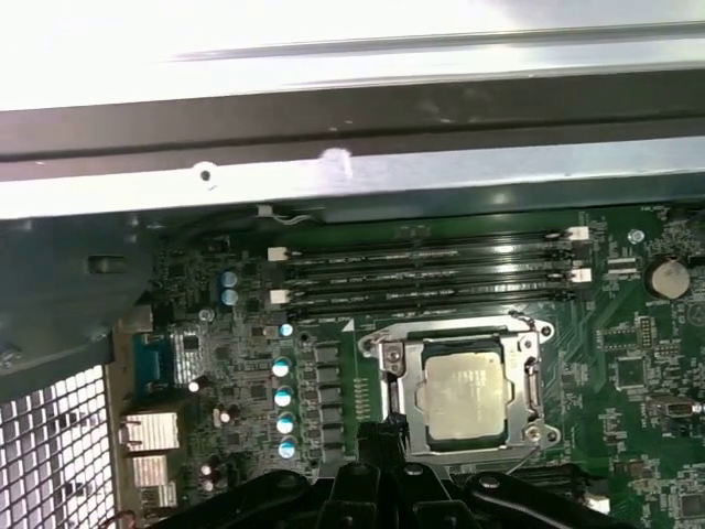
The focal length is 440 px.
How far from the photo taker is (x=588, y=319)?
9.15 inches

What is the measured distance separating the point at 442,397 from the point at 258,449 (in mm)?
100

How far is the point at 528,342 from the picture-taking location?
226 mm

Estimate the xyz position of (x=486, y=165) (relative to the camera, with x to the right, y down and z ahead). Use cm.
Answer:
(2.4, -1.9, 7.8)

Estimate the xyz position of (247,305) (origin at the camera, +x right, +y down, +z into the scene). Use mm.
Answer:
(-54, 18, 227)

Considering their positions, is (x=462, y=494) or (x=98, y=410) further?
(x=98, y=410)

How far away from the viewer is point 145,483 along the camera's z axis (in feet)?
0.652

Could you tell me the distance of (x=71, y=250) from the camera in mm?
126

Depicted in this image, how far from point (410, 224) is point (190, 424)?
0.502 feet

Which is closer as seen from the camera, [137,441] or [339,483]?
[339,483]

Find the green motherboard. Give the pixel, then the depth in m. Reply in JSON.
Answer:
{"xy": [219, 331], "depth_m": 0.228}

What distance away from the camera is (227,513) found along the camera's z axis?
96 millimetres

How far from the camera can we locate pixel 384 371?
225mm

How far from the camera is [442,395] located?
0.223 m

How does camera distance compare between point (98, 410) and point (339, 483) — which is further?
point (98, 410)

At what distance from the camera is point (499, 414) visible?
0.223m
